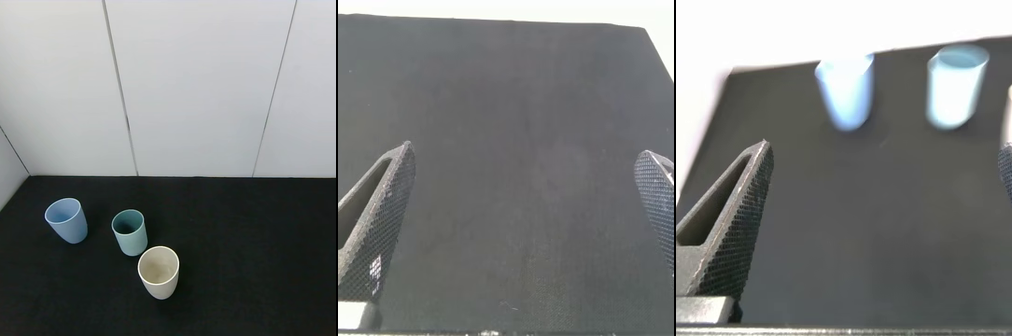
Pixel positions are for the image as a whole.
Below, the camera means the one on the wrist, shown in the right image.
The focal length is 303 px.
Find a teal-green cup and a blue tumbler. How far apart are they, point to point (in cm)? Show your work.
Teal-green cup: pixel (955, 84), depth ≈ 41.5 cm
Blue tumbler: pixel (844, 89), depth ≈ 45.0 cm
Gap across the image ≈ 15.5 cm
Depth gap = 45.0 − 41.5 = 3.5 cm
Distance = √(gap across the image² + depth gap²) = √(15.5² + 3.5²) = 15.9 cm
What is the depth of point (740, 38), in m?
0.67
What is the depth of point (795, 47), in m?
0.69
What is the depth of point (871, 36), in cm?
68.3
